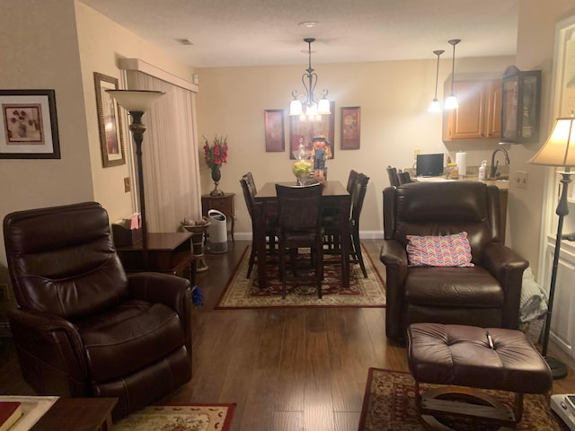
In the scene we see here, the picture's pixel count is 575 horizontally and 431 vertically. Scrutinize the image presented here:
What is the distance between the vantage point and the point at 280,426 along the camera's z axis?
7.21 feet

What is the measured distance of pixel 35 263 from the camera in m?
2.47

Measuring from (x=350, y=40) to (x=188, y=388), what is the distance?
373 centimetres

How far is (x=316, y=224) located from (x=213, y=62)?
119 inches

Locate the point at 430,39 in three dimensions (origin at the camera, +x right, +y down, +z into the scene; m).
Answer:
(1.54, -1.89, 4.57)

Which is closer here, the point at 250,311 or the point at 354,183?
the point at 250,311

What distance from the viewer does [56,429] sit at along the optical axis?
1567mm

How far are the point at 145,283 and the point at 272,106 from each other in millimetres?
3957

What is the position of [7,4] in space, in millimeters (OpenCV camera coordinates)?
(-1927, -1451, 2932)

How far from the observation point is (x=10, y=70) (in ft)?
9.91

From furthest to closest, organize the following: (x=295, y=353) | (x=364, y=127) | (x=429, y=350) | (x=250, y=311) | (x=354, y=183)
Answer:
(x=364, y=127)
(x=354, y=183)
(x=250, y=311)
(x=295, y=353)
(x=429, y=350)

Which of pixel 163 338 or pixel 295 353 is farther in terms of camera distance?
pixel 295 353

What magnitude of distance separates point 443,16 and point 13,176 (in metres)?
3.70

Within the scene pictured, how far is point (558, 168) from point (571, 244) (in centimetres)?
53

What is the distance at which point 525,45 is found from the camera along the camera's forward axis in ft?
10.6

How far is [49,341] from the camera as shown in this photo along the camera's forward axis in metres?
2.04

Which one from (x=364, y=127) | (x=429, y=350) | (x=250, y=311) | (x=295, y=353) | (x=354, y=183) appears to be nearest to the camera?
(x=429, y=350)

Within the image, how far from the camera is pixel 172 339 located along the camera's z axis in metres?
2.36

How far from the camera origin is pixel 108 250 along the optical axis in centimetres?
282

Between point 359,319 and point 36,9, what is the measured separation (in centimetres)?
330

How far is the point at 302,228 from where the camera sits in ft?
12.6

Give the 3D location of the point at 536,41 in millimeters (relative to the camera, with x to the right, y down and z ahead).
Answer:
(1786, -1246, 3051)
